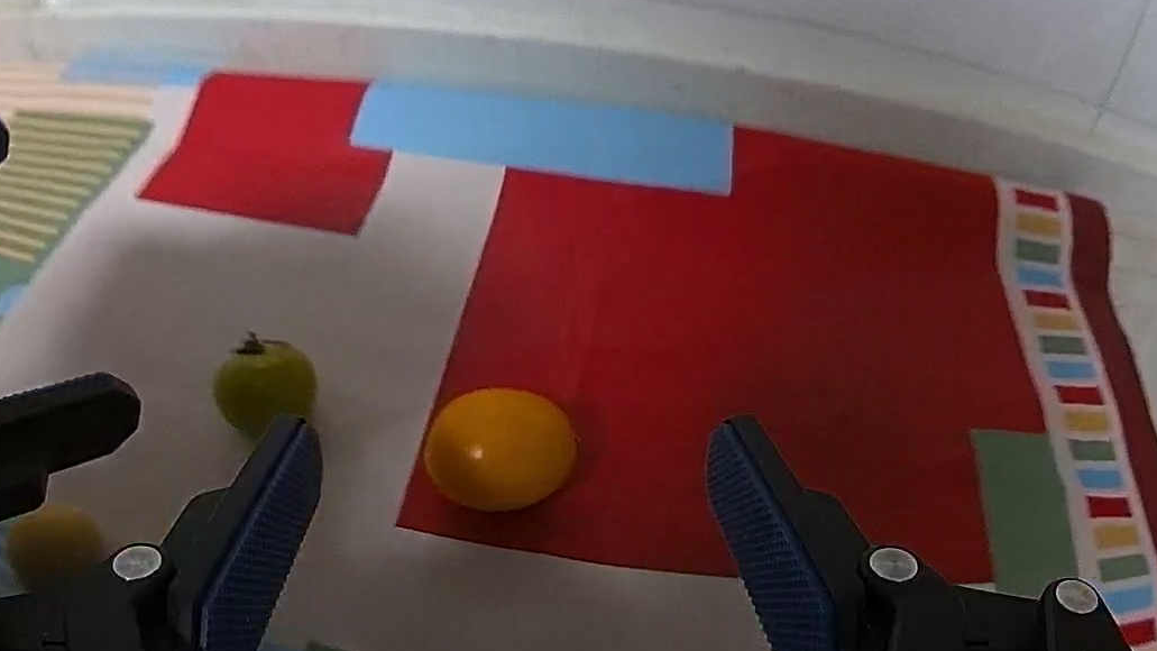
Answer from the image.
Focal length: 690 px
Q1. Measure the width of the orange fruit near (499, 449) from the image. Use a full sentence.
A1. The true width of the orange fruit near (499, 449) is 0.040 meters.

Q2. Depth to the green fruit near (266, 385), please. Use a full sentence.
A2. The green fruit near (266, 385) sits 0.174 meters from the camera.

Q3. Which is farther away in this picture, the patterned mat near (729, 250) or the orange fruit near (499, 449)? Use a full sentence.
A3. As for the patterned mat near (729, 250) and the orange fruit near (499, 449), the farther away is the patterned mat.

